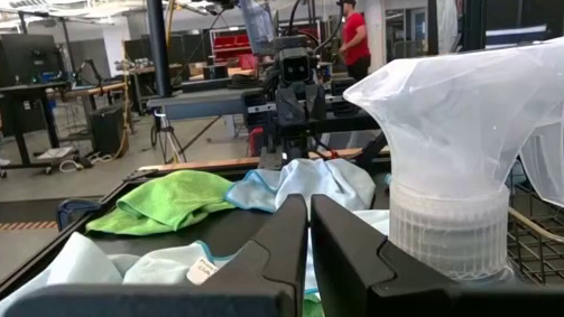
Prompt: How far does point column 43, row 45 lie from the point of view of this shot?
[a] 153.9 in
[b] 70.8 in
[c] 334.7 in
Response: a

Prompt: From where this photo was taken, how far away is point column 486, row 80?
[a] 2.2 in
[b] 6.5 in
[c] 3.8 in
Response: c

Prompt: So which is further, point column 73, row 89 or point column 415, row 136?
[a] point column 415, row 136
[b] point column 73, row 89
Response: b

Prompt: i need the depth for point column 53, row 8
[a] 196.1 in
[b] 120.3 in
[c] 73.7 in
Response: a

Prompt: In this picture, how far from the camera is point column 249, row 272?
[a] 1.3 in
[b] 2.4 in
Response: b

Prompt: Please determine how far apart point column 236, row 268 and point column 415, row 136 are.
[a] 2.4 in
[b] 1.1 in
[c] 0.5 in
Response: a

Prompt: From where this photo was taken, how far away is point column 236, row 268?
[a] 2.5 in
[b] 4.5 in
Response: a

